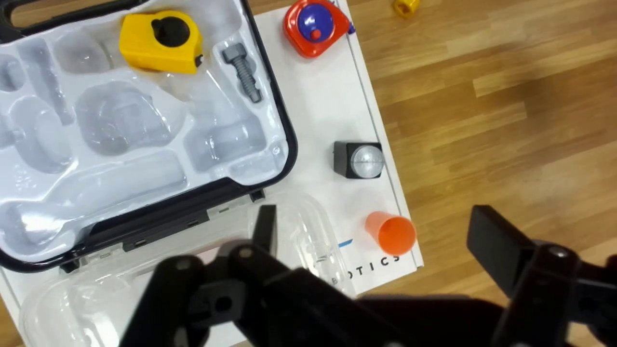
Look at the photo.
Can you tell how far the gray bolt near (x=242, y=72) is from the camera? 312 millimeters
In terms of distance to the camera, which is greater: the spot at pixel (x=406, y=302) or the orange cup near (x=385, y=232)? The orange cup near (x=385, y=232)
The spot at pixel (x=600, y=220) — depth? 598 millimeters
